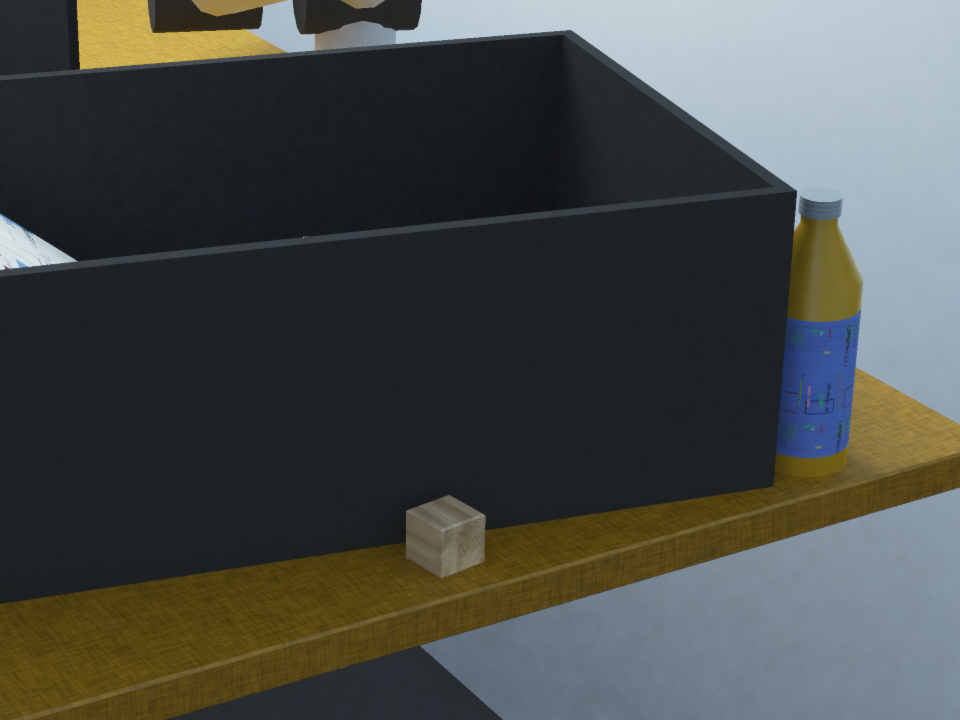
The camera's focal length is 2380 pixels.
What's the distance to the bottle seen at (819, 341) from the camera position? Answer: 5.4 ft
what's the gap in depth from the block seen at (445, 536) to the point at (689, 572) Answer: 3.3 ft
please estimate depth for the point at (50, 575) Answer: 4.9 ft
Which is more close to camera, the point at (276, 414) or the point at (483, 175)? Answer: the point at (276, 414)
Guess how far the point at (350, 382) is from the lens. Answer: 5.0 ft
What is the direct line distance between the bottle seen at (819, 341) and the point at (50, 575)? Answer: 1.8 ft
